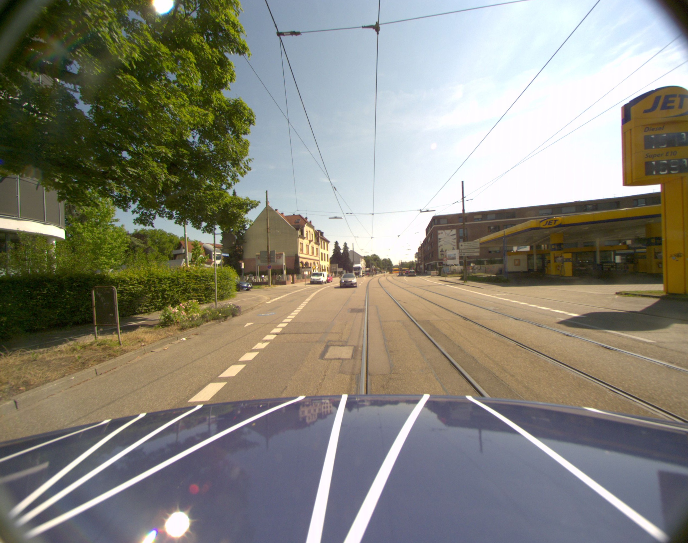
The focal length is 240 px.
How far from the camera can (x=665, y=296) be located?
32.0 ft

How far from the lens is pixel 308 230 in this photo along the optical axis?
55348mm

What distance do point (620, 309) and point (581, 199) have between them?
7432 cm

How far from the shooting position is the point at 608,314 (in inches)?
313

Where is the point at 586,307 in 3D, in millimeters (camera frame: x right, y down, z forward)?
(9398, 1283, 9432)

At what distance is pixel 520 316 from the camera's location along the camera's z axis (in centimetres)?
790

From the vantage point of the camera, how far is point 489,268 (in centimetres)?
4547

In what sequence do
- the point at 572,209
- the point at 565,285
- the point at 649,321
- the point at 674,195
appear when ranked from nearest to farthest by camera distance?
the point at 649,321 → the point at 674,195 → the point at 565,285 → the point at 572,209

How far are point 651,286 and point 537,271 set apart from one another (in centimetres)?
2414

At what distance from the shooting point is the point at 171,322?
21.2 feet

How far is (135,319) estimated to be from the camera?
30.5ft

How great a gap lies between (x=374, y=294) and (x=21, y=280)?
15.1 meters

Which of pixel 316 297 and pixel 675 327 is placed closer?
pixel 675 327

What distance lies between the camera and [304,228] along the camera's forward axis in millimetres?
53230

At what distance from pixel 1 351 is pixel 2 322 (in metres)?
0.74

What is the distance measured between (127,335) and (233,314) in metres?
3.12

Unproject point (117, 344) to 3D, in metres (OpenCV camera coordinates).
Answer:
(-5.44, 1.68, 5.78)

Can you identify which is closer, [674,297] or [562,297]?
[674,297]

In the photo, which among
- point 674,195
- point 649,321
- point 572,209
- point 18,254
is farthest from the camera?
point 572,209

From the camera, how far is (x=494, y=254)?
6675 cm

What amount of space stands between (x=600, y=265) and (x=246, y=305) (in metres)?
44.6

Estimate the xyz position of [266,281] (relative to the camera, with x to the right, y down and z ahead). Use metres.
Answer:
(-12.66, 1.12, 38.72)

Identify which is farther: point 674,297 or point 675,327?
point 674,297
